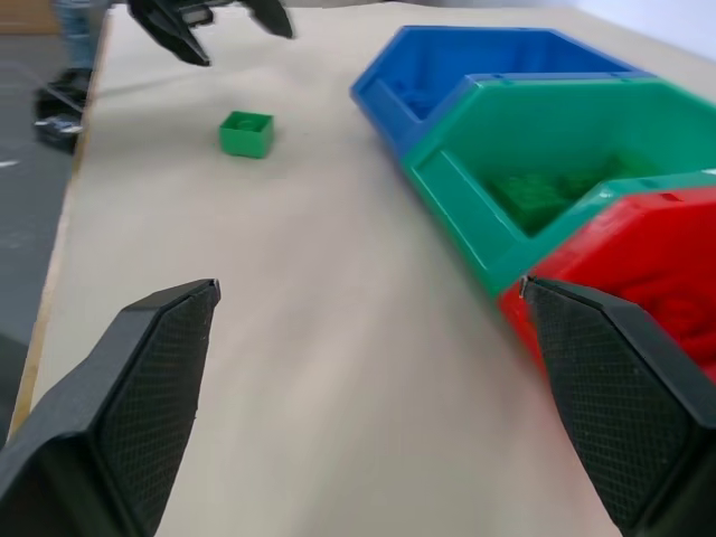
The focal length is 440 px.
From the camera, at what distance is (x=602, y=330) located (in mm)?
73

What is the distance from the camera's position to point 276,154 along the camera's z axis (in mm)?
322

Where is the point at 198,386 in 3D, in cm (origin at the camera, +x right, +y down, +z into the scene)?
(-3.0, 2.4, 8.7)

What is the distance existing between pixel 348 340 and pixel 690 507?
5.99 inches

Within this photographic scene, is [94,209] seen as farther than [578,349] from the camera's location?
Yes

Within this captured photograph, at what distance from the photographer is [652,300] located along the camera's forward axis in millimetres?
180

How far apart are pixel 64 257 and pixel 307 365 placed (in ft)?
0.462

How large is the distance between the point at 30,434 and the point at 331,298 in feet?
0.558

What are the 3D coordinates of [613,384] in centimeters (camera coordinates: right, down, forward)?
(4.2, 1.9, 7.0)

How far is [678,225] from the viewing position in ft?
0.559

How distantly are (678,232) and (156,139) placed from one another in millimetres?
322

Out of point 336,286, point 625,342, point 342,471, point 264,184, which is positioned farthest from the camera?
point 264,184

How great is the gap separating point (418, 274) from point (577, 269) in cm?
8.4

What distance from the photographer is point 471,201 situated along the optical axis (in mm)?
222

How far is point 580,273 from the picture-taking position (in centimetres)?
17.4

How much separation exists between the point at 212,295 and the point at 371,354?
115mm

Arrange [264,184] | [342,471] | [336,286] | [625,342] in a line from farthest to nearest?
1. [264,184]
2. [336,286]
3. [342,471]
4. [625,342]

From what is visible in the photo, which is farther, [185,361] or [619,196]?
[619,196]

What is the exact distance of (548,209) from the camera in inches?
10.24

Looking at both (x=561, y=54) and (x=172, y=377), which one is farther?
(x=561, y=54)

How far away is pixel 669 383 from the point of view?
6.1cm

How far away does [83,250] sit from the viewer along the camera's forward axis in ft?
0.759

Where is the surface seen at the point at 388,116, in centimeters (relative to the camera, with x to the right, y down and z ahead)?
(2.5, -10.2, 30.1)
